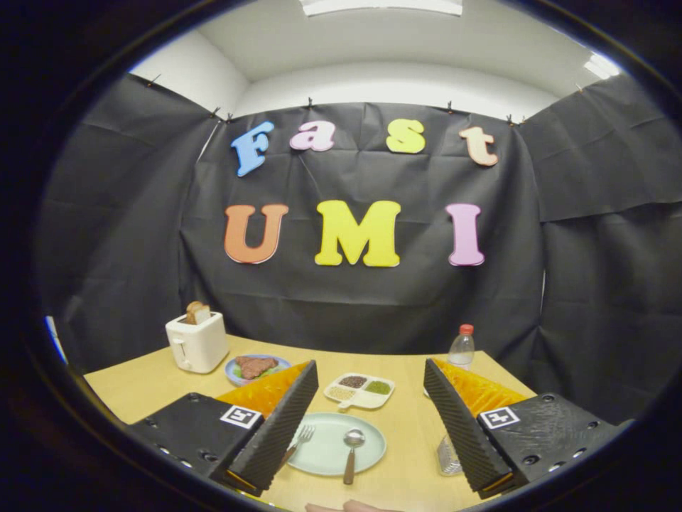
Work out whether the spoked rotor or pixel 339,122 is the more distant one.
no spoked rotor visible
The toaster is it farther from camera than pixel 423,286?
no
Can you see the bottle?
yes
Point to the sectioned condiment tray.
358,391
